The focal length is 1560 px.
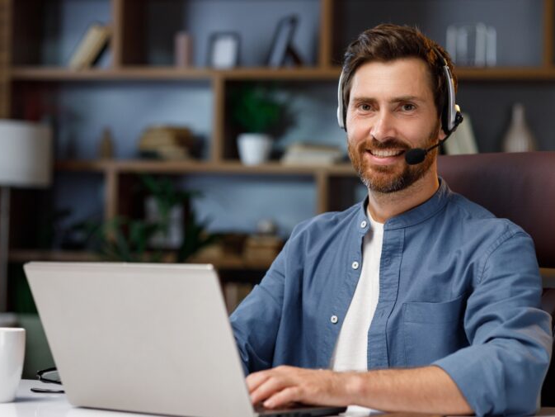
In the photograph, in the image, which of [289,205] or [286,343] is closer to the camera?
[286,343]

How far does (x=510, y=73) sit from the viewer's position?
6.31 metres

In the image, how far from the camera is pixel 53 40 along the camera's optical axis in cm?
736

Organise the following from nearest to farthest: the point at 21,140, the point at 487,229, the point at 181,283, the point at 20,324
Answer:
1. the point at 181,283
2. the point at 487,229
3. the point at 20,324
4. the point at 21,140

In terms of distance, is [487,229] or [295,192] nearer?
[487,229]

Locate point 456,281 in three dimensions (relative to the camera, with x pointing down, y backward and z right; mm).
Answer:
(112, -2398, 275)

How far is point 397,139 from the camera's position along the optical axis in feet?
8.54

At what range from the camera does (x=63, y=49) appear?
7.34 m

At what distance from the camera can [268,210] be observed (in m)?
7.05

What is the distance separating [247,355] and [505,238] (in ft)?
1.65

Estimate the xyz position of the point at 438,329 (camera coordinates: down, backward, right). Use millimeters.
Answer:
(184, -2389, 246)

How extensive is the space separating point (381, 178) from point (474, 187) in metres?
0.22

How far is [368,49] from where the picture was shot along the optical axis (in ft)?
8.70

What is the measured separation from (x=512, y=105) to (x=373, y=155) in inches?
163

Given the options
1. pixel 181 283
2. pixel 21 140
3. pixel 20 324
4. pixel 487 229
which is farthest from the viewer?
pixel 21 140

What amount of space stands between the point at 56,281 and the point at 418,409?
48 centimetres

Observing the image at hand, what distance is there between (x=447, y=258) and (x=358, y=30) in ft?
14.7

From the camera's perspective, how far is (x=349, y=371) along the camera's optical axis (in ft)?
6.41

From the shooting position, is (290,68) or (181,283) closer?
(181,283)

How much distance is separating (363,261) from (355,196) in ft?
14.1

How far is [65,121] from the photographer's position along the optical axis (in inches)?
289

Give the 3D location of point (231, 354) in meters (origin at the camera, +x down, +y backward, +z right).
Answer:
(0.16, -1.72, -0.05)

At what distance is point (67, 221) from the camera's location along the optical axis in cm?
731
